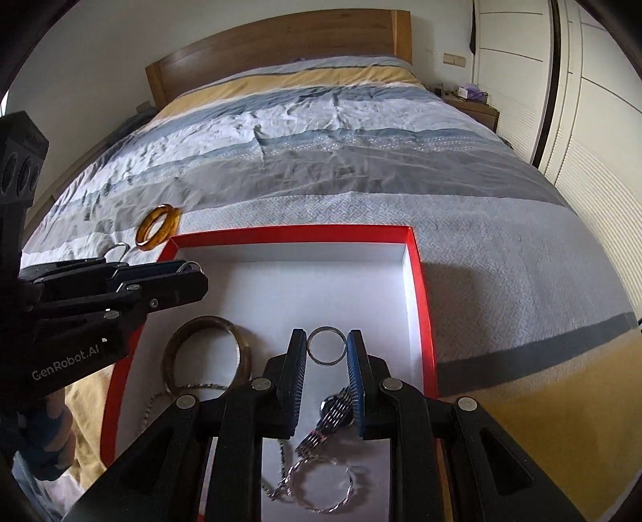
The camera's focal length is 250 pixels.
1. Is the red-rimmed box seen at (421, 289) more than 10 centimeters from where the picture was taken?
Yes
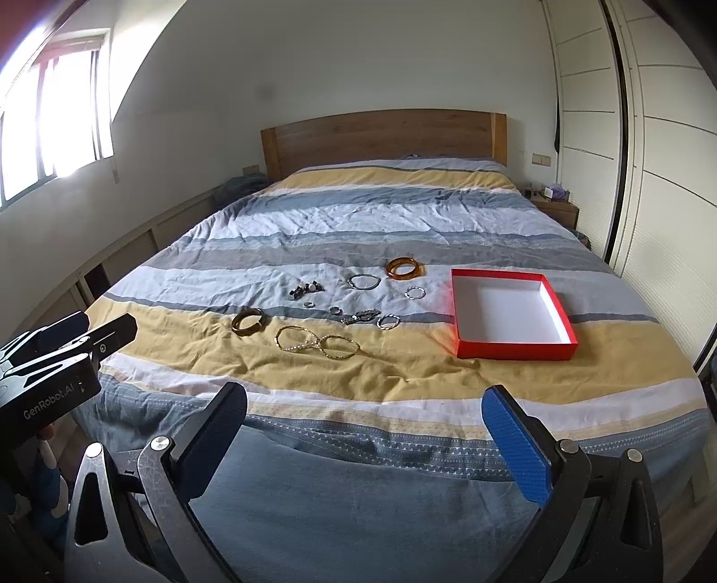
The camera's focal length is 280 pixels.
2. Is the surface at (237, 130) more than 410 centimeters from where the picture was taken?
No
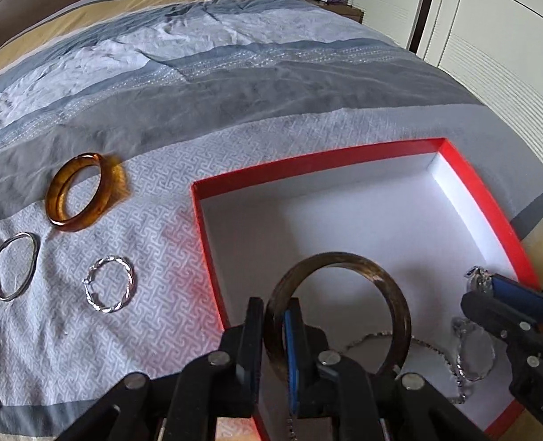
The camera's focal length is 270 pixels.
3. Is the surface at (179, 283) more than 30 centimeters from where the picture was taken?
No
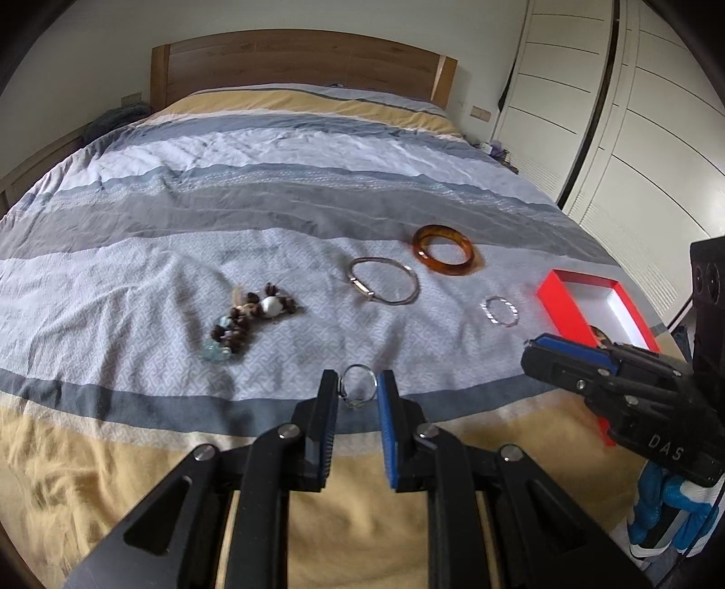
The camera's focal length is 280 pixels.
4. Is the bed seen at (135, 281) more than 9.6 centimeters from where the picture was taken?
Yes
